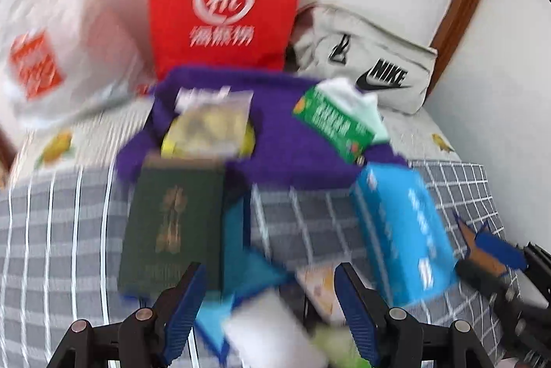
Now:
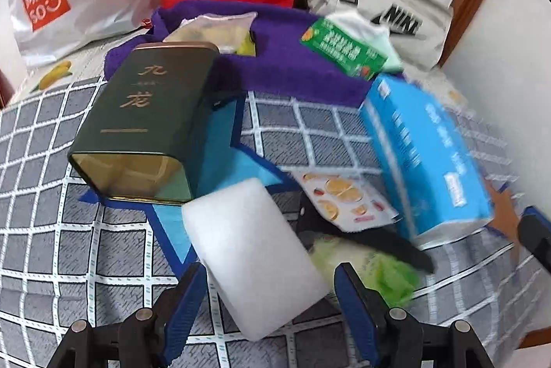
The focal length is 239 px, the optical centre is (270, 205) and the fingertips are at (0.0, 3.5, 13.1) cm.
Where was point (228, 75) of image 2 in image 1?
[235, 178]
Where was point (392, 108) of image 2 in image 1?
[378, 199]
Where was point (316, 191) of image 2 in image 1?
[315, 290]
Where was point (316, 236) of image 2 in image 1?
[317, 324]
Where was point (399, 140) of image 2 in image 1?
[383, 230]
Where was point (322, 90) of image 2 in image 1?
[317, 181]
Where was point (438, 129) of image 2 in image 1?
[417, 216]
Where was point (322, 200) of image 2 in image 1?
[321, 298]
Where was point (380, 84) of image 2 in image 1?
[368, 176]
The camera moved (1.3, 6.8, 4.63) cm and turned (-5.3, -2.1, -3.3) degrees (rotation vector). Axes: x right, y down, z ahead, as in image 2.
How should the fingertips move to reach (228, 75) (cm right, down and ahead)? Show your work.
In image 1: (235, 178)
Lens distortion: too large to triangulate
Depth by eye ≈ 19.8 cm
Right of the camera ≈ -4.0 cm
Down from the camera ≈ -12.1 cm
Offset = (right, down, depth) - fingertips = (-4.0, -12.1, 19.8) - (0.0, 3.5, 13.1) = (-4.0, -15.6, 6.7) cm
Between the fingers? no
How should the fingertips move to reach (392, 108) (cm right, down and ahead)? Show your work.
In image 1: (378, 199)
Lens distortion: too large to triangulate
Depth by eye ≈ 17.9 cm
Right of the camera ≈ 10.8 cm
Down from the camera ≈ -8.6 cm
Offset = (right, down, depth) - fingertips = (10.8, -8.6, 17.9) - (0.0, 3.5, 13.1) = (10.8, -12.1, 4.8) cm
Between the fingers? no
